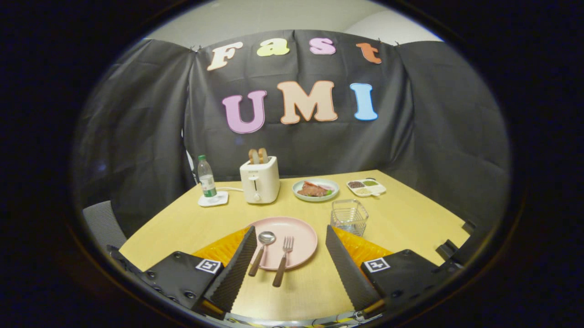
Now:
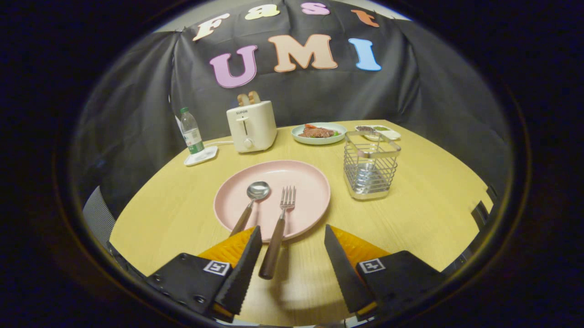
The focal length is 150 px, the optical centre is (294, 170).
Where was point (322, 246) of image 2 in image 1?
[309, 277]
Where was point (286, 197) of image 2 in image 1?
[287, 243]
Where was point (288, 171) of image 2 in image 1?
[288, 225]
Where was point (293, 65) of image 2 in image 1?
[297, 117]
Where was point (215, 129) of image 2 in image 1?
[223, 169]
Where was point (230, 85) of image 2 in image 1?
[240, 131]
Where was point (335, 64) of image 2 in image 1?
[335, 116]
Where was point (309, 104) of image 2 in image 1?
[309, 155]
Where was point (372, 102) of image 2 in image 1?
[366, 153]
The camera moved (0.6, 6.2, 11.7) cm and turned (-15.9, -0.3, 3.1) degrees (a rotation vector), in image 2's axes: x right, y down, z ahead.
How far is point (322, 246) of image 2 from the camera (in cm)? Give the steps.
Same point in image 1: (309, 277)
Lens distortion: too large to triangulate
Estimated depth ~ 17.2 cm
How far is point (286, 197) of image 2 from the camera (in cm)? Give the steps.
Same point in image 1: (287, 243)
Lens distortion: too large to triangulate
Estimated depth ~ 26.6 cm
